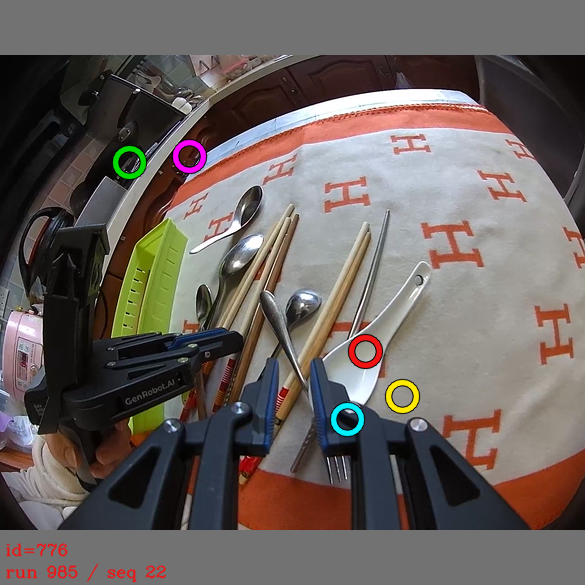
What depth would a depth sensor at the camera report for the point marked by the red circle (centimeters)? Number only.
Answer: 14
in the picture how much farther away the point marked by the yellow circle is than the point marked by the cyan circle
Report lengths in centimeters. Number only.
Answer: 5
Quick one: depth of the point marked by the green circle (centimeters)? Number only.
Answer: 56
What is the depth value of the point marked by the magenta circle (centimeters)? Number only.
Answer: 57
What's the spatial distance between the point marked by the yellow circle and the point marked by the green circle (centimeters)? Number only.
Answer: 105
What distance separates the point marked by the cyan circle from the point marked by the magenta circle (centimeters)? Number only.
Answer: 84
